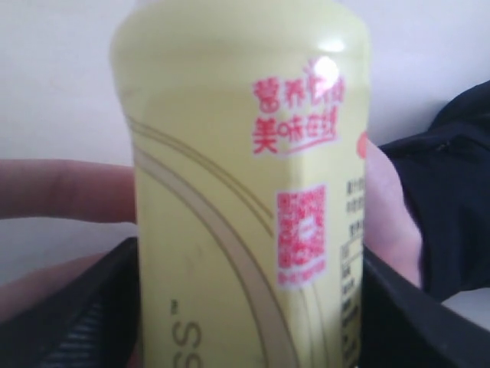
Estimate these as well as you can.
Q1. If the photo is revealed on screen with a downward wipe, which of the black sleeve at <442, 162> or the bottle at <243, 96> shows up first?
A1. the bottle

Q2. Going by the picture, should the black sleeve at <442, 162> be shifted left or right to make it less off-centre?
A2. left

Q3. Facing the lens head-on, would the black sleeve at <442, 162> be off to your left or right?
A3. left

Q4. Suppose we store range-from-camera for the black sleeve at <442, 162> and the bottle at <243, 96>. Which gets the maximum of the two ranges, the black sleeve at <442, 162> or the bottle at <243, 96>?
A4. the black sleeve

Q5. If both were identical tools, which would look larger to this wrist camera, the black sleeve at <442, 162> or the bottle at <243, 96>?
A5. the bottle

